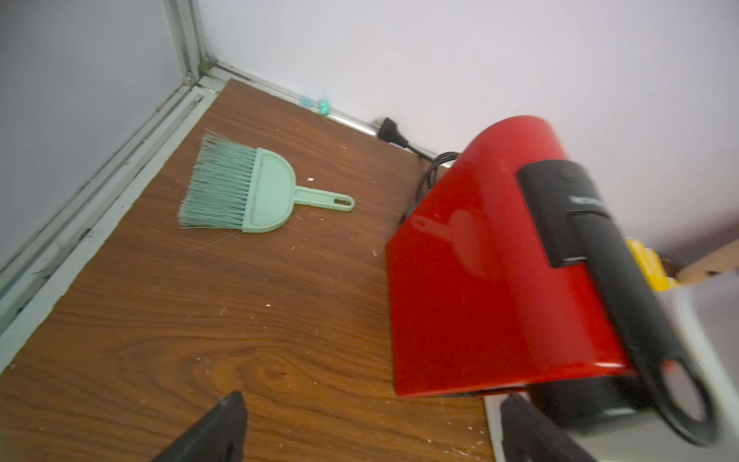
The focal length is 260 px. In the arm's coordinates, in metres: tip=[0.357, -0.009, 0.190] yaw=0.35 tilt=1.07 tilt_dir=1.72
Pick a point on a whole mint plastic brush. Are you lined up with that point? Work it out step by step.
Whole mint plastic brush: pixel (248, 192)
Where the gripper would land if lowered straight down: (303, 410)
Gap right in the picture ≈ -0.096 m
Gap up in the picture ≈ 0.213 m
Picture right, in the arm's axes = (cos(yaw), sin(yaw)) = (cos(0.35), sin(0.35)) = (0.939, 0.343)
Picture up, in the arm's axes = (-sin(yaw), cos(yaw)) = (-0.343, 0.939)
Move = gap right * picture right + gap up * picture up = -0.096 * (0.939, 0.343) + 0.213 * (-0.343, 0.939) = (-0.163, 0.167) m
Goal = tip + move = (0.357, -0.009) + (-0.163, 0.167) = (0.194, 0.158) m
Length of the move = sqrt((-0.163)^2 + 0.167^2) = 0.233 m
Lined up (within 0.02 m)? 0.233 >= 0.02, so no
